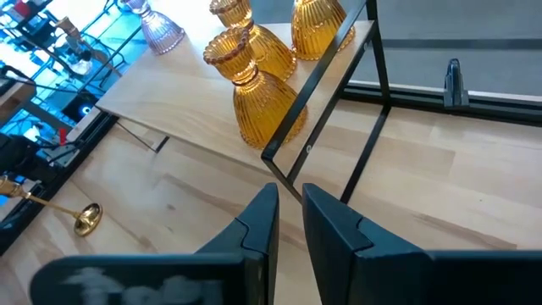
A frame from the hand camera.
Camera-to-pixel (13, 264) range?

561 mm

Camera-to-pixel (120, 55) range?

3176 mm

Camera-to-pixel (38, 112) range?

1416 mm

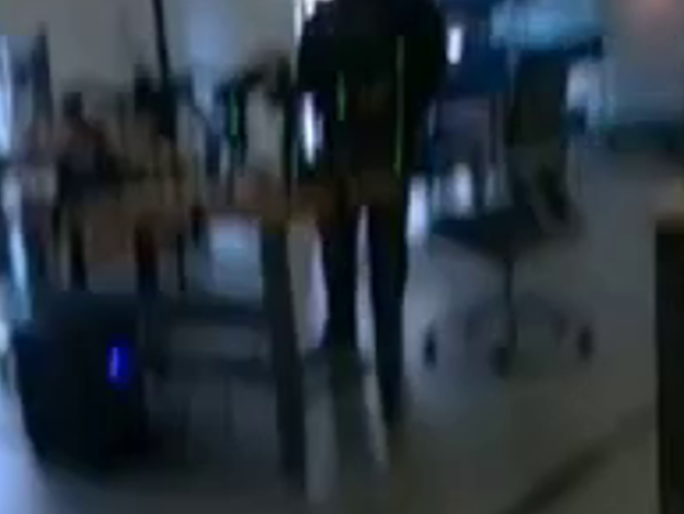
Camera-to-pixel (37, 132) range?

4377 mm

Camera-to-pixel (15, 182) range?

4303 mm

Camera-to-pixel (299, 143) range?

3888 mm

